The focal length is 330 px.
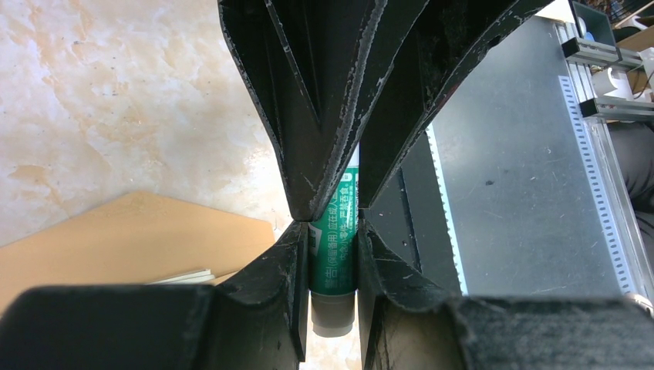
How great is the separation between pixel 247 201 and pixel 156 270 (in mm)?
95

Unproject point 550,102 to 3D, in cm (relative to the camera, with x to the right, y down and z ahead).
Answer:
(38.4, -14.5, 58.2)

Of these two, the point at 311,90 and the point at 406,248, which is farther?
the point at 406,248

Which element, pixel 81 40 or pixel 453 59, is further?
pixel 81 40

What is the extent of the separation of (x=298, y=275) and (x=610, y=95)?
2.773 feet

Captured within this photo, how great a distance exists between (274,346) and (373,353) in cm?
3.2

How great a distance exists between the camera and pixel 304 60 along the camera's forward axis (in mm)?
101

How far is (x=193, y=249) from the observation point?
0.283m

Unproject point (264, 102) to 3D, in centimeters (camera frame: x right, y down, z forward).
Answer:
(-2.4, -2.9, 11.7)

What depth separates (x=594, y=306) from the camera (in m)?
0.032

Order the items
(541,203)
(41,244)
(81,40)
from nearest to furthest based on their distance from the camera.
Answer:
(41,244) → (81,40) → (541,203)

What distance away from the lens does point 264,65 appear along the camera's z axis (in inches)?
4.55

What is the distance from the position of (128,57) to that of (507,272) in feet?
1.627

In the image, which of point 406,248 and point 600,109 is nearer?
point 406,248

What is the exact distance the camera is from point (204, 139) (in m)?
0.310

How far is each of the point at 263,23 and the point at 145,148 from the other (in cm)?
22.3

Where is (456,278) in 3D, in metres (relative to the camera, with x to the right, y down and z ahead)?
(0.148, 0.112, 0.397)

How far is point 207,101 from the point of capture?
1.048 ft

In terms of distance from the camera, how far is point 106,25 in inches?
11.58

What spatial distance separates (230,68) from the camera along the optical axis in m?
0.338

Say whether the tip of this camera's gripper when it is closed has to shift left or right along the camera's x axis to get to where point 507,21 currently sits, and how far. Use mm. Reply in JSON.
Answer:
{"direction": "right", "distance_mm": 55}

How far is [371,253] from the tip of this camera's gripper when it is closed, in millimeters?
50

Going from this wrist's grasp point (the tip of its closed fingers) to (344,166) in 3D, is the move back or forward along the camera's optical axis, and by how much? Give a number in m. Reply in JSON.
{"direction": "back", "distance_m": 0.040}

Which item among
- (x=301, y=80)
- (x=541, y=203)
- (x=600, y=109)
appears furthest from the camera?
(x=600, y=109)

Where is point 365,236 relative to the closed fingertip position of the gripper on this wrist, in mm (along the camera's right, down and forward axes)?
(12, -1, -31)

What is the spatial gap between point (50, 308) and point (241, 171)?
0.962 feet

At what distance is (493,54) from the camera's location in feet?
1.764
